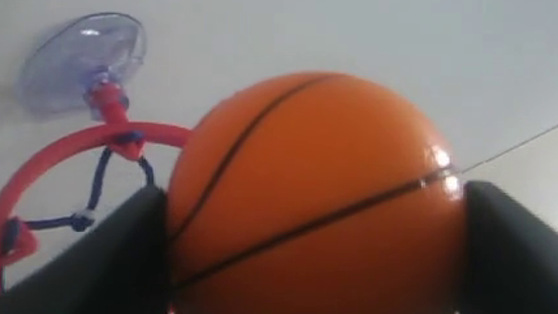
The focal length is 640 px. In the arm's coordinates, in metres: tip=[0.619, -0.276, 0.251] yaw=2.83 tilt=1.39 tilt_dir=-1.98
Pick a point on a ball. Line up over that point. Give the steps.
Ball: at (316, 236)
Spot straight below the gripper: (322, 259)
Error right in the picture ≈ -0.010 m
Error up in the picture ≈ -0.012 m (as if seen from straight overhead; perspective puts the point's pixel above the landing spot)
Picture right, in the arm's axes = (cos(yaw), sin(yaw)) = (cos(2.83), sin(2.83)) = (-0.952, 0.307)
Picture up, in the arm's axes = (-sin(yaw), cos(yaw)) = (-0.307, -0.952)
Move = error right · picture right + error up · picture up = -0.010 · (-0.952, 0.307) + (-0.012) · (-0.307, -0.952) = (0.013, 0.008) m
Goal = tip + move = (0.619, -0.276) + (0.013, 0.008) = (0.632, -0.268) m
Length of the move = √(0.013² + 0.008²) = 0.015 m
Lined up already (within 0.02 m)? 0.015 < 0.02, so yes
